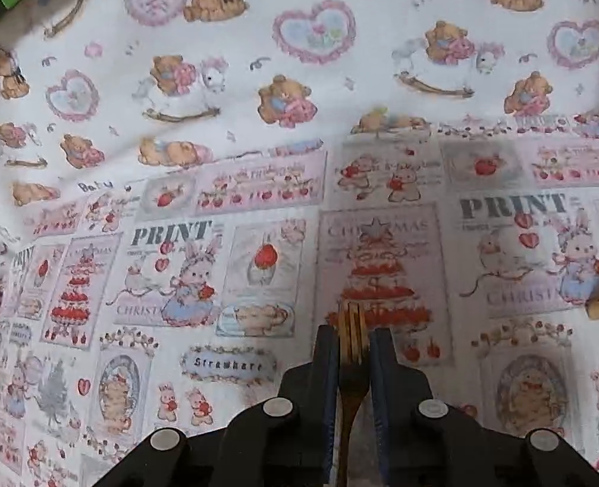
In this picture, how far from the camera is the wooden fork (centimetres)?
13.3
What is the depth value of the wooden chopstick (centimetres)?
Not in view.
Find a printed cloth. Give the pixel, then the depth in centimetres.
(231, 24), 13.9 cm
If you stretched a string from the spot at pixel (144, 59) straight to the spot at pixel (82, 91), how long would it be (centimetres)?
4.4
